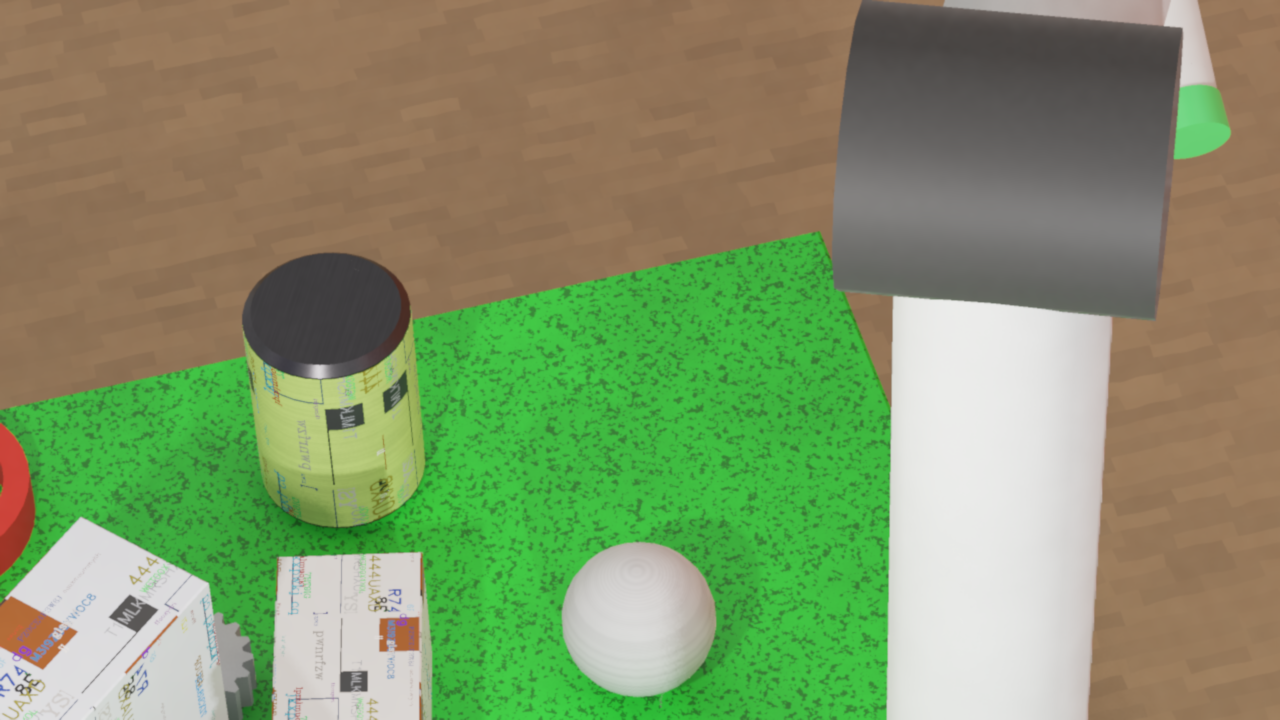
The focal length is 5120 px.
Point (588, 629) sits 2.19 m from the camera.
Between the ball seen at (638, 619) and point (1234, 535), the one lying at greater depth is point (1234, 535).
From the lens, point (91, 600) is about 2.05 m away.
